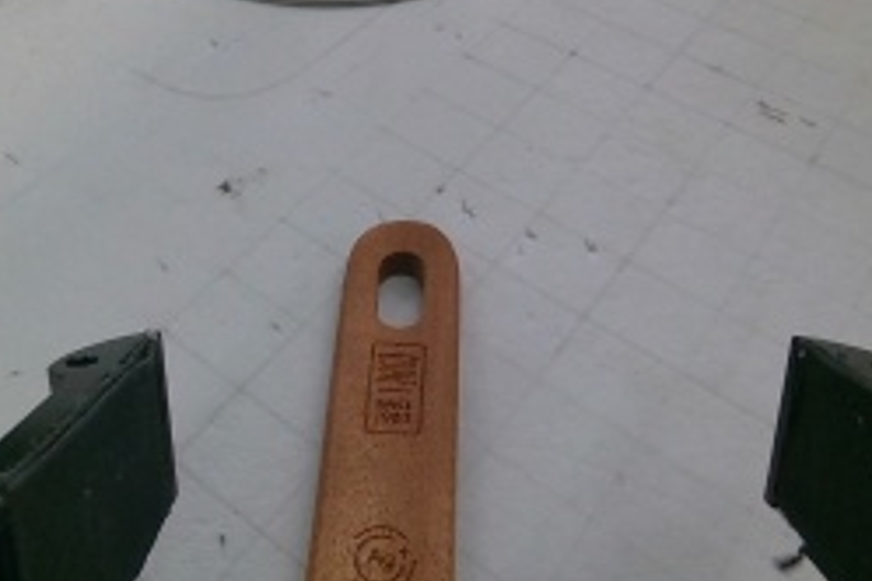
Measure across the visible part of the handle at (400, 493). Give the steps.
Real span ≈ 2.4 cm
Endpoints: (319, 487), (452, 498)
Span in pixels = √((452 - 319)² + (498 - 487)²) = 133 px
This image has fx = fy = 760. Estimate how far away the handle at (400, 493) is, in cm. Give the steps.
Distance = focal length · real span / span in pixels = 760 · 2.4 / 133 = 13.7 cm
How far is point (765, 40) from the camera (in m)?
0.223
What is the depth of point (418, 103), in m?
0.206
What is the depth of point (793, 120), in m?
0.204
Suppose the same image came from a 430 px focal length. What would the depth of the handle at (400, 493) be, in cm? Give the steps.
Distance = focal length · real span / span in pixels = 430 · 2.4 / 133 = 7.8 cm
